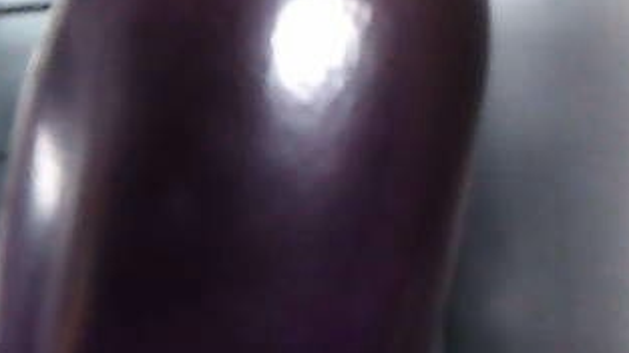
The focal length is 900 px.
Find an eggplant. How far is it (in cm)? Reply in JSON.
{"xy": [230, 203], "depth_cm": 8.6}
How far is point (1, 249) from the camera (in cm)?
9.9
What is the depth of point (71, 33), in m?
0.09
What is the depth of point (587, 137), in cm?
27.9
